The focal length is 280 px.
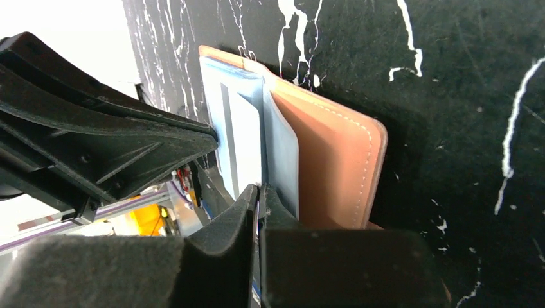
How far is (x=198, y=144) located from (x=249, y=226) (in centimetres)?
10.1

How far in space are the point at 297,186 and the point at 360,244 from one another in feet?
0.283

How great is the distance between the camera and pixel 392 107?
0.274 ft

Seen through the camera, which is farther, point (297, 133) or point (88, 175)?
point (88, 175)

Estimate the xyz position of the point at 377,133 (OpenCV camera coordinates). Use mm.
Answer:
(31, -7, 82)

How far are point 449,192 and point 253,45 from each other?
0.370 ft

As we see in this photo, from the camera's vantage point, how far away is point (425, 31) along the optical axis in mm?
69

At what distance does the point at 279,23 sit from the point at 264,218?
8.3 centimetres

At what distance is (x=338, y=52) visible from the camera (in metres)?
0.096

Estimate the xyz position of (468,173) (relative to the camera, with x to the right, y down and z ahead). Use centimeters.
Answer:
(4.9, 0.4, 7.0)

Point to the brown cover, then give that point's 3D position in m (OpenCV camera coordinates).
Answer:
(334, 166), at (0.023, 0.004, 0.105)

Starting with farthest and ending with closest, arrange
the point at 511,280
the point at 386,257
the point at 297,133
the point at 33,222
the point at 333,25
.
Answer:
the point at 33,222
the point at 297,133
the point at 333,25
the point at 511,280
the point at 386,257

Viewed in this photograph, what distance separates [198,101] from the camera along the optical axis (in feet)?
0.854

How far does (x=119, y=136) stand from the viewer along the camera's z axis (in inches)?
6.62

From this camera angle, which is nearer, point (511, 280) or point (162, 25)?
point (511, 280)

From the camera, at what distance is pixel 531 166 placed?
0.058 meters

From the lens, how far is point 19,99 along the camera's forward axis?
13.4 cm

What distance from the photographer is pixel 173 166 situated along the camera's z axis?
19.5cm
